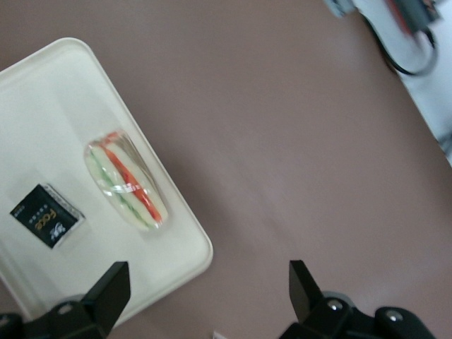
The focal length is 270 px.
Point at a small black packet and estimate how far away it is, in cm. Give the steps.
Position in the image: (46, 215)
Edge pixels: (25, 196), (66, 232)
Span in the image = sqrt((66 - 25)^2 + (232 - 196)^2) = 55 px
Actual span ≈ 7.1 cm
Depth = focal length * actual span / span in the image = 270 * 7.1 / 55 = 34.9 cm
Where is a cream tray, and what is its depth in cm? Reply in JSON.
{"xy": [49, 119], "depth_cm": 38.1}
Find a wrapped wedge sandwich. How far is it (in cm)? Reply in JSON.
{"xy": [127, 180], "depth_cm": 34.4}
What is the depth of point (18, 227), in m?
0.379
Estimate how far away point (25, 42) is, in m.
0.380
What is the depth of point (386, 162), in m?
0.422
